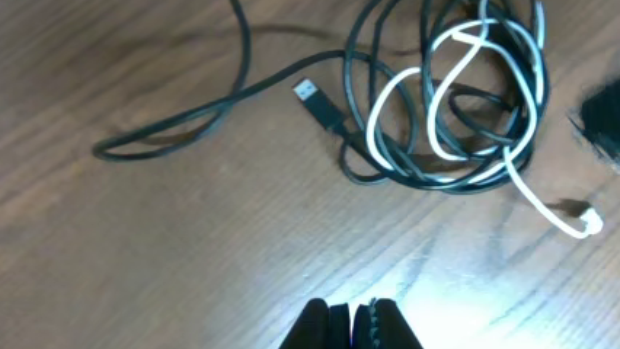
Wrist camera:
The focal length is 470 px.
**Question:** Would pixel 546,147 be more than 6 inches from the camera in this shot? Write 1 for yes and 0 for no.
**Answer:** 1

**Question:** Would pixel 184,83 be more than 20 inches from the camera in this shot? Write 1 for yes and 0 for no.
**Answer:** 0

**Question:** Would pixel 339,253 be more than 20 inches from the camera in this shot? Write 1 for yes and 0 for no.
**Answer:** 0

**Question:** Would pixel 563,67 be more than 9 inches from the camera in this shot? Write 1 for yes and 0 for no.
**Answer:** 1

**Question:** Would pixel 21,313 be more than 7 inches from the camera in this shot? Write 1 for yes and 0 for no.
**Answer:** 1

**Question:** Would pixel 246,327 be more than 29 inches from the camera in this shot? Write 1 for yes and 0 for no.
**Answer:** 0

